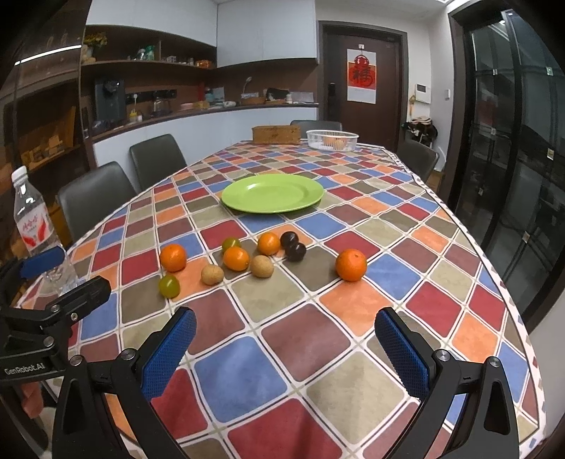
I need to know: is the point at (228, 301) nearer the camera than the point at (408, 210) is? Answer yes or no.
yes
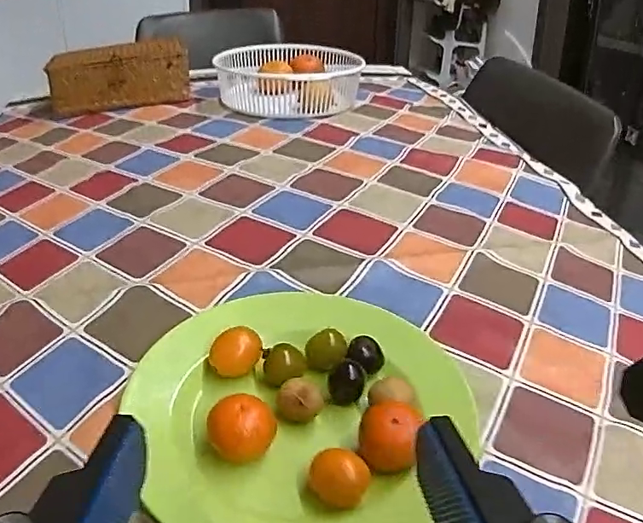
I need to know: is the point at (151, 158) nearer the camera than the point at (500, 59) is? Answer yes or no.
yes
